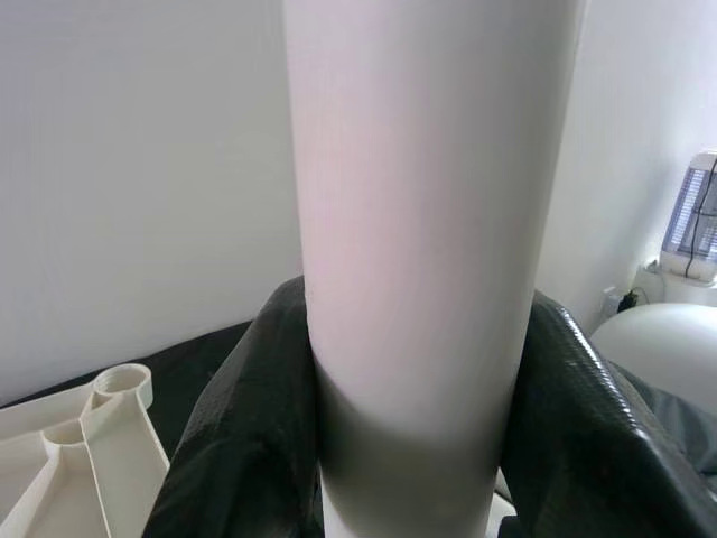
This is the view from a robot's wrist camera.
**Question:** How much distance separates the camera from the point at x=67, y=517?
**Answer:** It's 0.389 metres away.

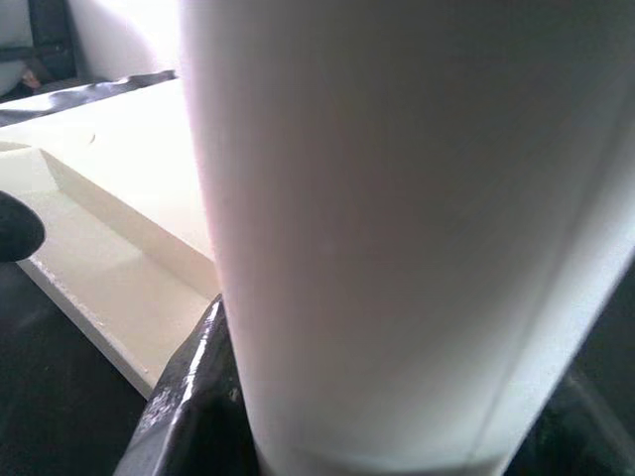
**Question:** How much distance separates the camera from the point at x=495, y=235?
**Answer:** It's 0.047 metres away.

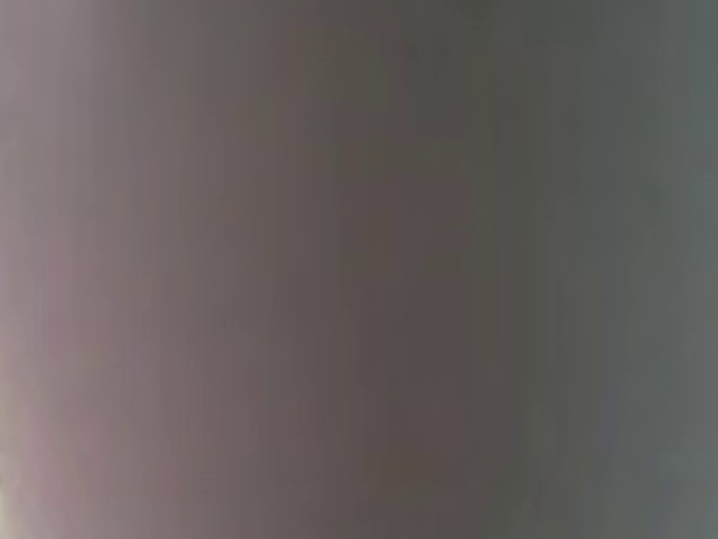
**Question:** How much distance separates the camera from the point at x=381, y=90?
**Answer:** It's 0.044 metres away.

